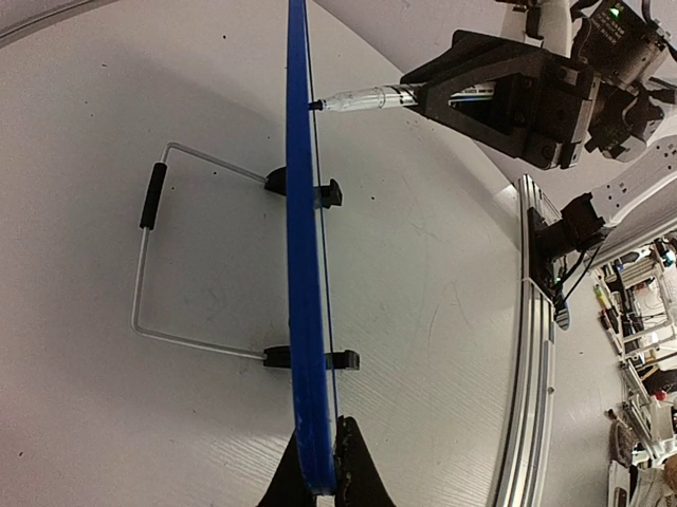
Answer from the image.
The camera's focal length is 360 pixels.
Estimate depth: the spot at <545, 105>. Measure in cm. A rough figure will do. 17 centimeters
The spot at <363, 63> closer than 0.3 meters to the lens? no
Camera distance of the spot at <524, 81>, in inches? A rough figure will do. 7 inches
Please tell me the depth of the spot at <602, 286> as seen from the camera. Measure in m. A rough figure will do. 0.76 meters
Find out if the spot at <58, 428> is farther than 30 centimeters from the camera no
